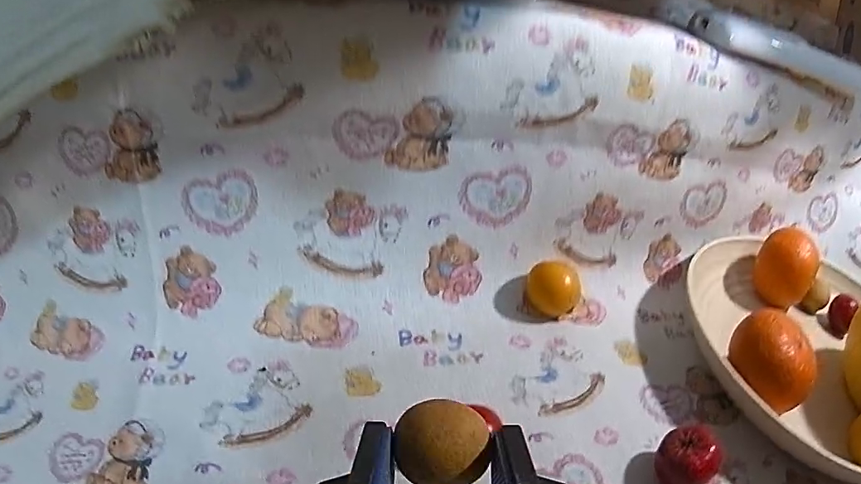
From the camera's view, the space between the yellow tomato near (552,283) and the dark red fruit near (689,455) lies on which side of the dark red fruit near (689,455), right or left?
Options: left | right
left
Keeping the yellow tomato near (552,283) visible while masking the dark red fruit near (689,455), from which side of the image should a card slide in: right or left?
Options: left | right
right
